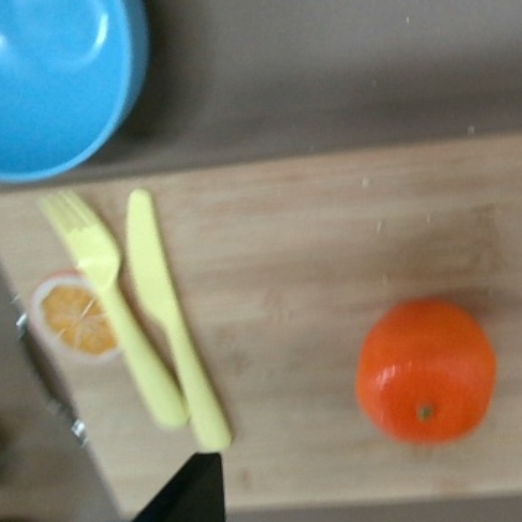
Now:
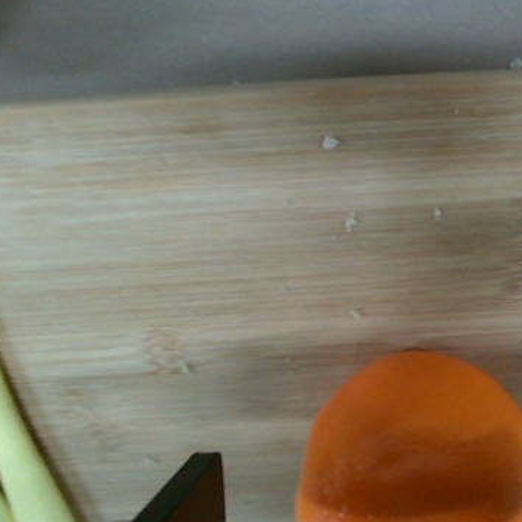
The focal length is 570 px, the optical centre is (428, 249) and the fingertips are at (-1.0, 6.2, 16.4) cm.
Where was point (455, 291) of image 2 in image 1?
[442, 262]
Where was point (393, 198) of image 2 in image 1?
[403, 211]
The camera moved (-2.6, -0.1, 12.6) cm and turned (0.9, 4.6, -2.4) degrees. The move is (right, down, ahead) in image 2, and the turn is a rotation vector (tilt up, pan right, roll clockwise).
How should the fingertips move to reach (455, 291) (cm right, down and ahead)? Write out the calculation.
Match in image 1: (442, 262)
Lens distortion: small
Corrected for the turn = (442, 262) rotated by (-0.9, -4.6, 2.4) degrees = (395, 271)
Shift in x = 395 - 455 = -60 px
Pixels from centre = 395 - 428 = -33 px
Depth = (focal length * move right - pixels from centre * move ahead) / shift = (570 * (-2.6) - (-33) * 12.6) / (-60) = (-1482 - (-415.8)) / (-60) = -1066.2 / (-60) = 17.8 cm
Right of the camera = (x - centre x) * depth / focal length = (455 - 428) * 17.8 / 570 = 0.8 cm
Down from the camera = (y - centre y) * depth / focal length = (291 - 249) * 17.8 / 570 = 1.3 cm
From the fingertips = (right, down, depth) - fingertips = (0.8, 1.3, 17.8) - (-1.0, 6.2, 16.4) = (1.8, -4.9, 1.4) cm
Between the fingers? no
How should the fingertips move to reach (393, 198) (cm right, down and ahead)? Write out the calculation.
Match in image 1: (403, 211)
Lens distortion: small
Corrected for the turn = (403, 211) rotated by (-0.9, -4.6, 2.4) degrees = (358, 218)
Shift in x = 358 - 393 = -35 px
Pixels from centre = 358 - 428 = -70 px
Depth = (focal length * move right - pixels from centre * move ahead) / shift = (570 * (-2.6) - (-70) * 12.6) / (-35) = (-1482 - (-882)) / (-35) = -600 / (-35) = 17.1 cm
Right of the camera = (x - centre x) * depth / focal length = (393 - 428) * 17.1 / 570 = -1.1 cm
Down from the camera = (y - centre y) * depth / focal length = (198 - 249) * 17.1 / 570 = -1.5 cm
From the fingertips = (right, down, depth) - fingertips = (-1.1, -1.5, 17.1) - (-1.0, 6.2, 16.4) = (-0.1, -7.7, 0.7) cm
Between the fingers? no
